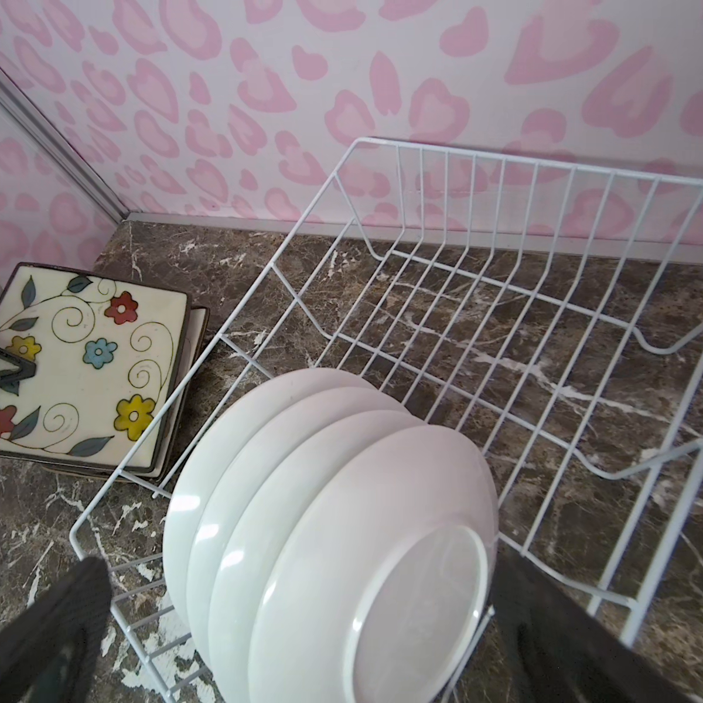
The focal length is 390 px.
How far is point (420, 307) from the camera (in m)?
0.43
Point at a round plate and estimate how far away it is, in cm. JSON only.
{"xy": [307, 470], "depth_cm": 20.5}
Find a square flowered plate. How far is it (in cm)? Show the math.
Location: (99, 330)
Opposite edges: (47, 462), (87, 272)
Size in the image = sqrt((87 - 47)^2 + (462 - 272)^2) = 194 px
Actual size ≈ 21.2 cm
Depth = focal length * actual size / size in the image = 390 * 21.2 / 194 = 42.6 cm
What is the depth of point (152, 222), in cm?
72.2
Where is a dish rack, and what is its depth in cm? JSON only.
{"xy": [498, 313], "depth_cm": 39.3}
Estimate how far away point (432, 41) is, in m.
0.32
